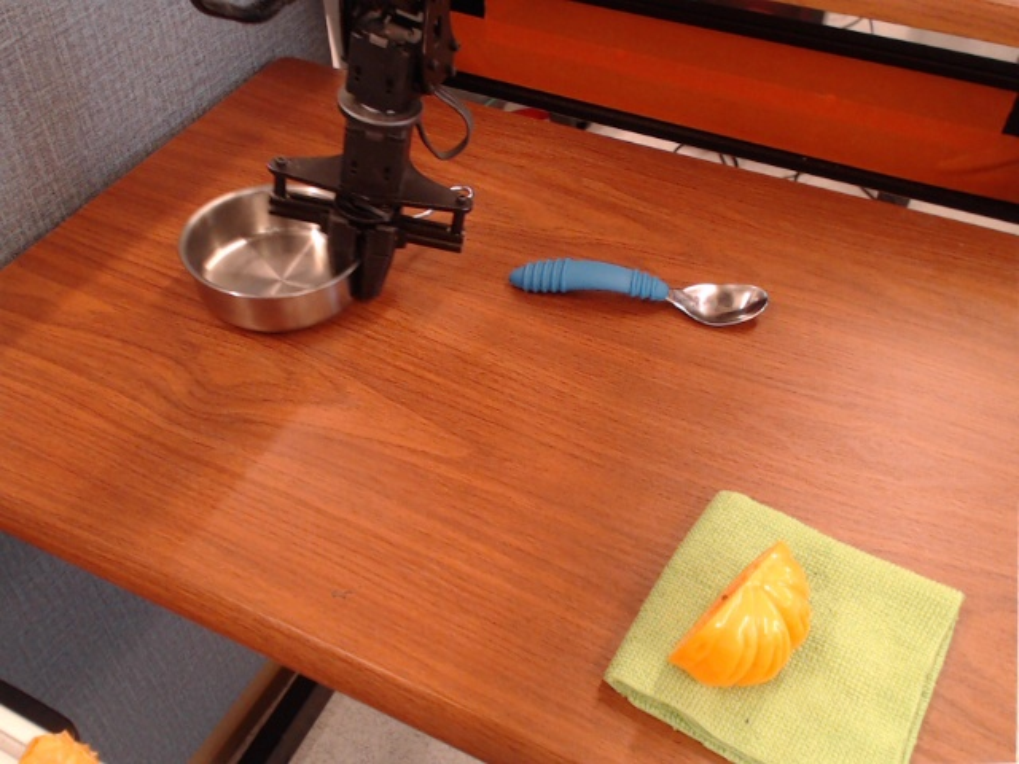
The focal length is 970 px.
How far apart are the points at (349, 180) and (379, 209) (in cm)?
3.1
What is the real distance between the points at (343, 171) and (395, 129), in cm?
4.0
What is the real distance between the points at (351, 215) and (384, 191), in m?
0.028
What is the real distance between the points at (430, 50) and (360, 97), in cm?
4.2
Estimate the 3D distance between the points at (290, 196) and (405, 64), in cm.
10.2
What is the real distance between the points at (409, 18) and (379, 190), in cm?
8.1
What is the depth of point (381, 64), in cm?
42.9
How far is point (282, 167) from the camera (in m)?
0.475
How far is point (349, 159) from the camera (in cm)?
46.4
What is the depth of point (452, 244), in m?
0.501
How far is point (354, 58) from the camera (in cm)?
43.1
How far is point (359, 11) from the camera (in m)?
0.438
